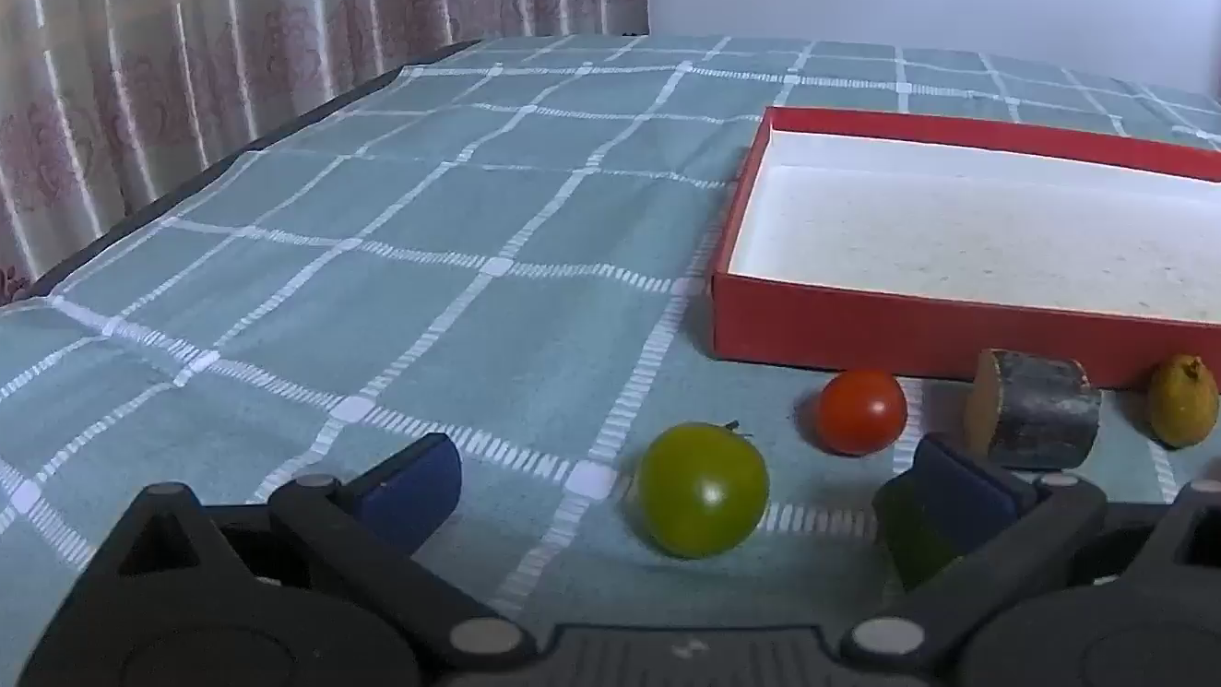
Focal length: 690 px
**Question:** The red tomato near x=863, y=407: how wide? [mm] Roughly is fine.
**Answer:** approx. 27mm

**Question:** The green tomato near x=699, y=481: how wide? [mm] Roughly is fine.
**Answer:** approx. 32mm

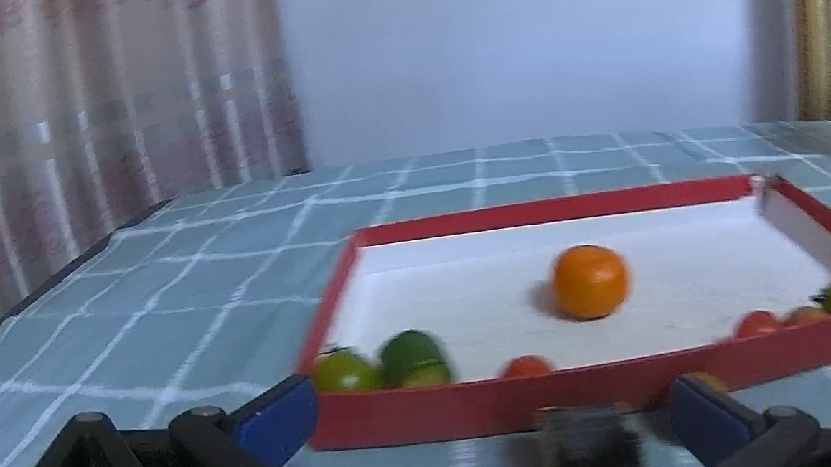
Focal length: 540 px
**Question:** The orange near x=590, y=276: how wide? [mm] Roughly is fine.
**Answer:** approx. 41mm

